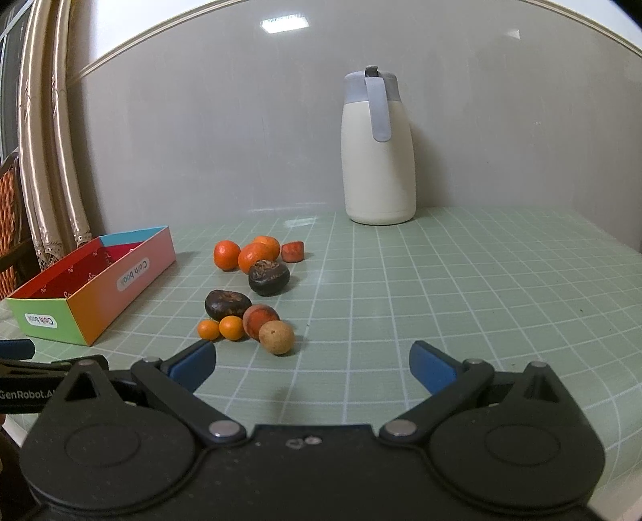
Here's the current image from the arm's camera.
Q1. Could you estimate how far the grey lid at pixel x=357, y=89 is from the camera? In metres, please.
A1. 0.412 metres

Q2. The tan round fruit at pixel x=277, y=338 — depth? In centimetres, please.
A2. 21.1 centimetres

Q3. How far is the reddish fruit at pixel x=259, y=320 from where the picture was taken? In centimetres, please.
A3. 22.8 centimetres

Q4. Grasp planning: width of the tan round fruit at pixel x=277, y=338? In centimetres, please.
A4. 2.7 centimetres

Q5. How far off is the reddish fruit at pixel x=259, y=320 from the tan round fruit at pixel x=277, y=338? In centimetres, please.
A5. 2.6 centimetres

